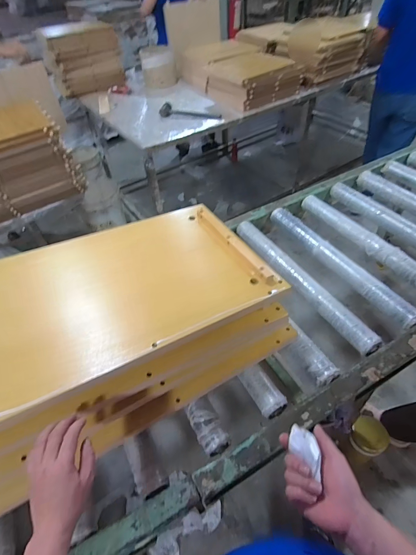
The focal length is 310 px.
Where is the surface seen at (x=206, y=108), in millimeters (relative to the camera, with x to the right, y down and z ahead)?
(-6, -890, 1614)

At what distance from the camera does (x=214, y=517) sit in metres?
1.112

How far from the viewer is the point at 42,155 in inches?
46.67

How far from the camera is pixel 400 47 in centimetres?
158.4

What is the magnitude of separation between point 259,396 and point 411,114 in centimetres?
187.5

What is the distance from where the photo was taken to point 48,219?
225.2cm

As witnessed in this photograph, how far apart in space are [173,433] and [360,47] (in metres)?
2.233

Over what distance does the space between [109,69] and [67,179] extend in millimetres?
1056

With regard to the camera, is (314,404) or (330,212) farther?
(330,212)

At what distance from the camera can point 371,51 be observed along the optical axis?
1.745 m

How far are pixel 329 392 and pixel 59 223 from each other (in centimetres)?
224.0

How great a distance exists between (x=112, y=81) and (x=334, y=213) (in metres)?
1.677

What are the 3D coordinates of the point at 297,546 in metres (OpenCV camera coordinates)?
(0.101, 0.302, 0.346)

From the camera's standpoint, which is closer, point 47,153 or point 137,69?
point 47,153

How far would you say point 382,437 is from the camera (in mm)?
1077

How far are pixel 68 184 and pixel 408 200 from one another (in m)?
1.352

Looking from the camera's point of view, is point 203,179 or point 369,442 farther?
point 203,179

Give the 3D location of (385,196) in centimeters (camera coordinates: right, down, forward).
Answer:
(69.3, -31.6, 119.8)

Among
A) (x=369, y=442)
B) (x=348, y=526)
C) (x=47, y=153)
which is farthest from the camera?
(x=47, y=153)

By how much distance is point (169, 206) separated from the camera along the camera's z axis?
8.179 ft

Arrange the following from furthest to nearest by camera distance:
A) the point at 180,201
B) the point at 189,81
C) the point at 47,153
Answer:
the point at 180,201 → the point at 189,81 → the point at 47,153

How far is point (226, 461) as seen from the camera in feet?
2.002

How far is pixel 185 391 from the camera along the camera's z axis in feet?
2.240
